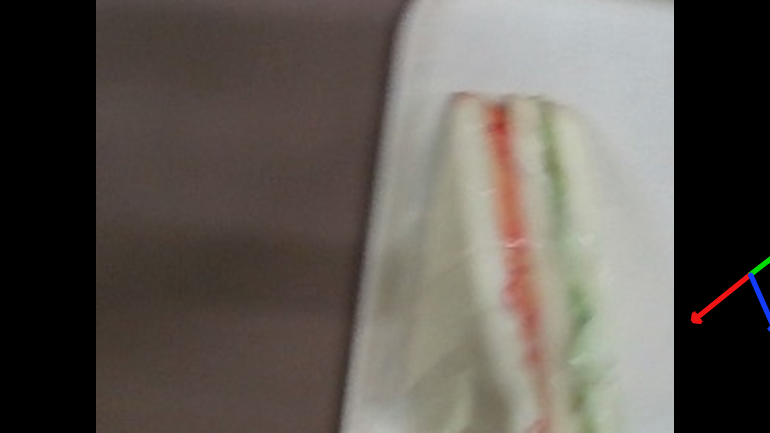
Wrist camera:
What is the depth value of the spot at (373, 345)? I'd say 13.4 inches.
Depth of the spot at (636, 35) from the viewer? The camera is 11.8 inches from the spot at (636, 35).
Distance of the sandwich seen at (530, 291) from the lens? Looks like 10.4 inches.
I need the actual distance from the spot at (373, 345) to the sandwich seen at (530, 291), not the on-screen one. Just about 3.8 inches.
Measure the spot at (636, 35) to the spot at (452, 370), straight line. Approximately 5.7 inches.
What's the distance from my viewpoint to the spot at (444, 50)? Around 11.9 inches.
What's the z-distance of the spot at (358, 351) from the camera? The spot at (358, 351) sits about 13.4 inches away.
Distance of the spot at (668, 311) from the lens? That's 13.1 inches.
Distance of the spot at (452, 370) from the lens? Looks like 11.9 inches.
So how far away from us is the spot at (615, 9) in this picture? Looks like 11.7 inches.
